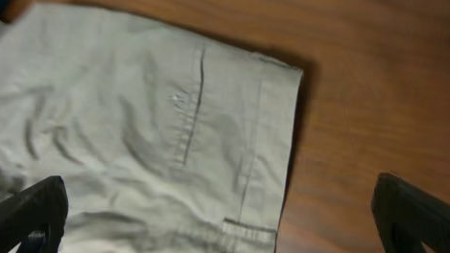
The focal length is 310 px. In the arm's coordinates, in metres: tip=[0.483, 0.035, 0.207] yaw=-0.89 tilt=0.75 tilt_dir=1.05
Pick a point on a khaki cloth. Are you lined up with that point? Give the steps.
Khaki cloth: pixel (107, 101)
Where the gripper would land if it went straight down: (292, 180)
Gap right in the picture ≈ -0.214 m
Gap up in the picture ≈ 0.090 m
Picture right, in the arm's axes = (cos(yaw), sin(yaw)) = (cos(-0.89), sin(-0.89)) = (0.629, -0.777)
Picture up, in the arm's axes = (-sin(yaw), cos(yaw)) = (0.777, 0.629)
Move = gap right · picture right + gap up · picture up = -0.214 · (0.629, -0.777) + 0.090 · (0.777, 0.629) = (-0.065, 0.223) m
Target = tip + move = (0.483, 0.035) + (-0.065, 0.223) = (0.418, 0.258) m
Length of the move = √((-0.065)² + 0.223²) = 0.232 m
Lined up (within 0.02 m)? 0.232 ≥ 0.02, so no
